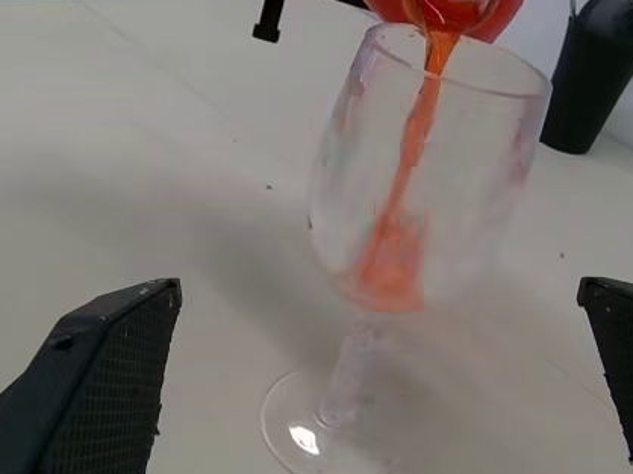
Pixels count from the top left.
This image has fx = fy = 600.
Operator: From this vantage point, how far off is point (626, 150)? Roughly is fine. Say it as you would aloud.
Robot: sixty-four centimetres
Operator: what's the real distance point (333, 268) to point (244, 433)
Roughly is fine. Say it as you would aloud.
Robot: ten centimetres
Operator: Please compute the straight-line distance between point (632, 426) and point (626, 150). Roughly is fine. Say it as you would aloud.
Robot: sixty-four centimetres
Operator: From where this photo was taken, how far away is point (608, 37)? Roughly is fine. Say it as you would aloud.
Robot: fifty-four centimetres
